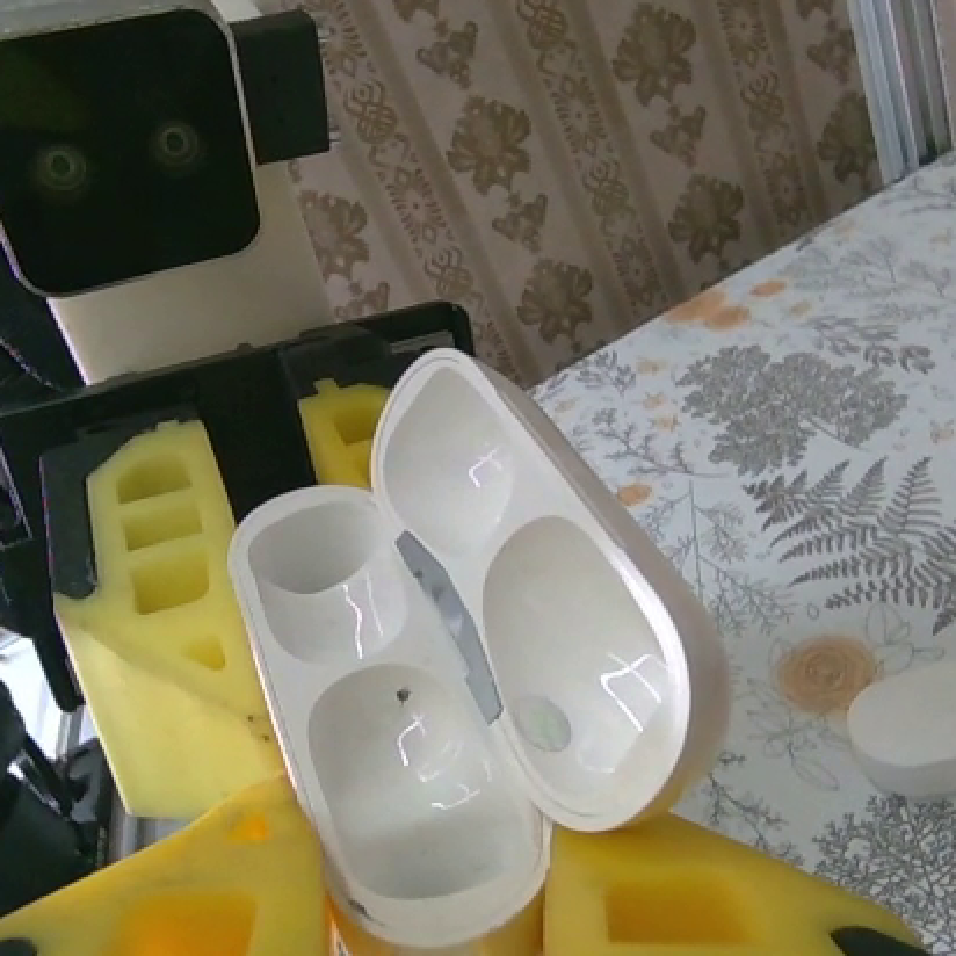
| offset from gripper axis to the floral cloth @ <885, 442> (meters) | 0.243 right, 0.105 down |
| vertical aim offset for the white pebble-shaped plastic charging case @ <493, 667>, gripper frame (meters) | 0.022 up |
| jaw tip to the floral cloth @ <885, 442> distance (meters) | 0.448 |
